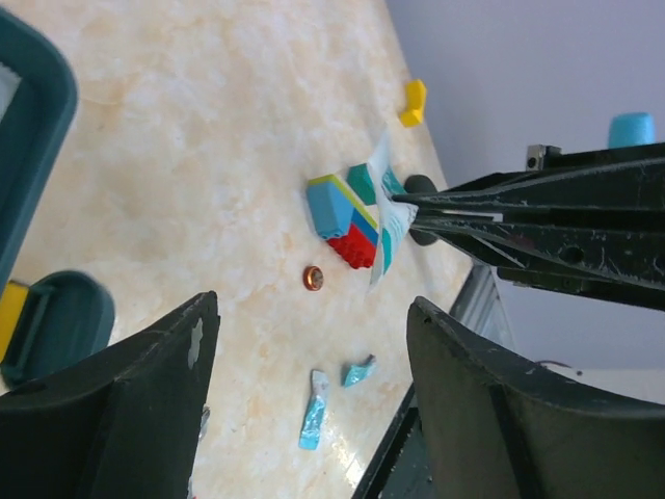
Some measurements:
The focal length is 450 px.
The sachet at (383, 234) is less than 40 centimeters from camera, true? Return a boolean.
true
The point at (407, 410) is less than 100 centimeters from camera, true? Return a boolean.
true
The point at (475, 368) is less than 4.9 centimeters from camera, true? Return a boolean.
false
